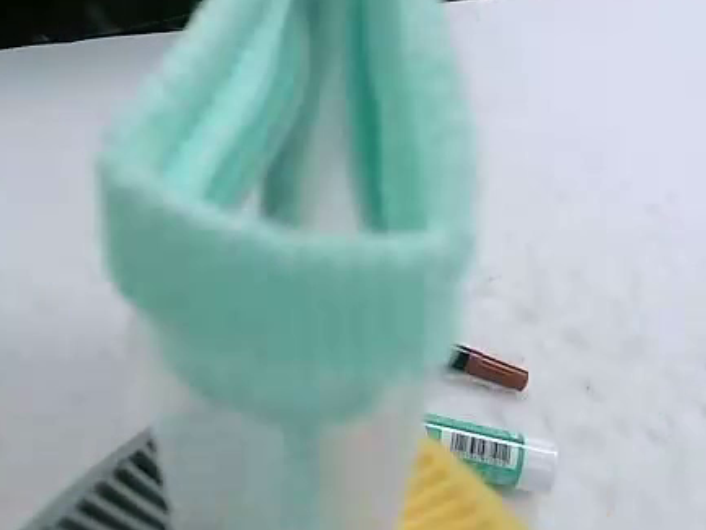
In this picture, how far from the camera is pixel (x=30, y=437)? 26.6 cm
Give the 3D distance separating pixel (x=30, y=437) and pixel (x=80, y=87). 22.3 cm
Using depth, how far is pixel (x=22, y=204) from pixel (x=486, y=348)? 22.7 cm
